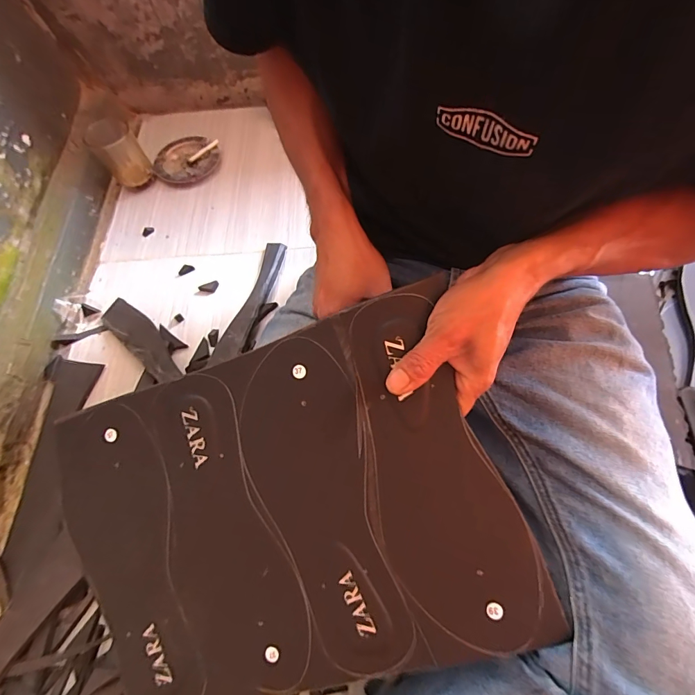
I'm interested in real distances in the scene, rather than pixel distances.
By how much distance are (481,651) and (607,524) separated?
123mm

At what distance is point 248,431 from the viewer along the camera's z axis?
312 millimetres

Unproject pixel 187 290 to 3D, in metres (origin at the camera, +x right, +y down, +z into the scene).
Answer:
(-0.241, -0.088, 0.604)

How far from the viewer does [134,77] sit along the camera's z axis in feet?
2.410

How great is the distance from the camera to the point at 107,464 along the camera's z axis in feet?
1.117

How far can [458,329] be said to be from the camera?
0.246 metres

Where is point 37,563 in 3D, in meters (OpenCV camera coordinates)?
(-0.330, 0.230, 0.451)

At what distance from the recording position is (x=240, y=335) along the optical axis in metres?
0.547

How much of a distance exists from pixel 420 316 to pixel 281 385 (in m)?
0.120

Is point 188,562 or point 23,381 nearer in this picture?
point 188,562

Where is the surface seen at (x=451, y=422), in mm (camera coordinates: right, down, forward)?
(74, 53, 271)

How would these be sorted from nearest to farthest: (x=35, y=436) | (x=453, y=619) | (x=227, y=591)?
(x=453, y=619) < (x=227, y=591) < (x=35, y=436)

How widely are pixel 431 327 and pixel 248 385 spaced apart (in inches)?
5.91

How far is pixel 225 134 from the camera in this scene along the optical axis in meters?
0.753

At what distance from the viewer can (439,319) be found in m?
0.253

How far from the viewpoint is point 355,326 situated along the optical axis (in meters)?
0.281

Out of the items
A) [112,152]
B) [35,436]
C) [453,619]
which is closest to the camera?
[453,619]

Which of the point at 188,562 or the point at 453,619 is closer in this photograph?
the point at 453,619

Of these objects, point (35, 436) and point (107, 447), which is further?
point (35, 436)

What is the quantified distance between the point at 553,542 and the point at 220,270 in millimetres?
551

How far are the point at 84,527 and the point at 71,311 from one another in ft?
1.271

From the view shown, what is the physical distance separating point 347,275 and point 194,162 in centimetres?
54.8

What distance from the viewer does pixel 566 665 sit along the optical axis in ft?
0.789
